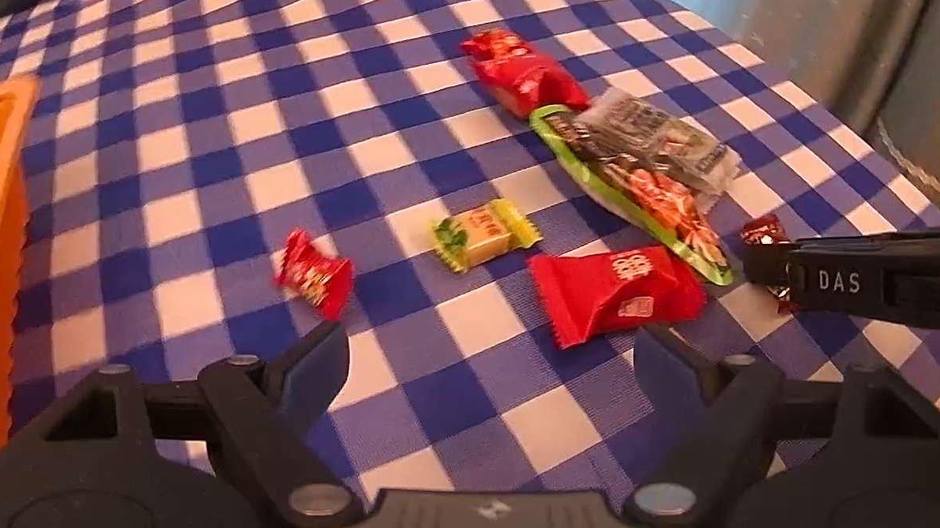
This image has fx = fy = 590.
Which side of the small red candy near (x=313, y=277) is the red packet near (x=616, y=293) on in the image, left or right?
right

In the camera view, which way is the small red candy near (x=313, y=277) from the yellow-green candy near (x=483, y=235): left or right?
left

